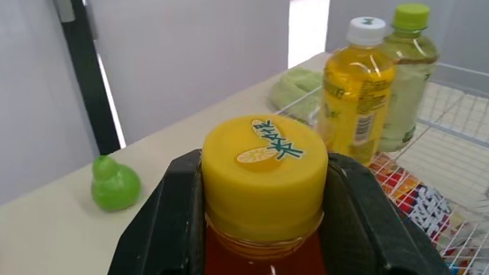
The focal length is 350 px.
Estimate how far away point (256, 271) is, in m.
0.085
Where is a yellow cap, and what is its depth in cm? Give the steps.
Pixel: (264, 164)
Edges: (203, 178), (324, 178)
Span in the image = 324 - 203 = 121 px
Real span ≈ 2.8 cm
Distance = focal length * real span / span in the image = 350 * 2.8 / 121 = 8.1 cm
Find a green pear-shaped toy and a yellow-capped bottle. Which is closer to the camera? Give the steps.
Green pear-shaped toy: pixel (115, 187), depth ≈ 51.8 cm
Yellow-capped bottle: pixel (359, 76), depth ≈ 29.6 cm
Depths: 29.6 < 51.8
Answer: yellow-capped bottle
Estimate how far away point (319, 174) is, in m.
0.079
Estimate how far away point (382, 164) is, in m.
0.443
